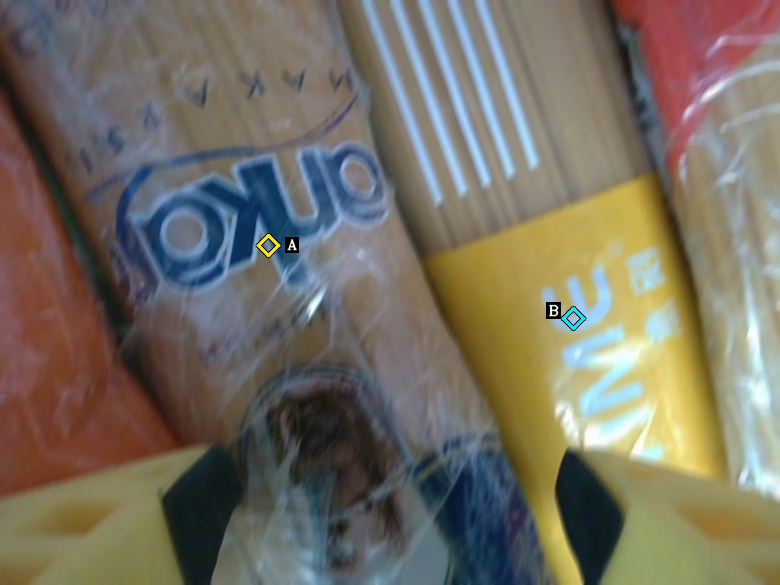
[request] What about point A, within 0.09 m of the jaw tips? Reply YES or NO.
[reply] YES
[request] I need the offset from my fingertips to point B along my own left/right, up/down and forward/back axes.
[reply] To get to point B: 0.040 m right, 0.015 m up and 0.023 m forward.
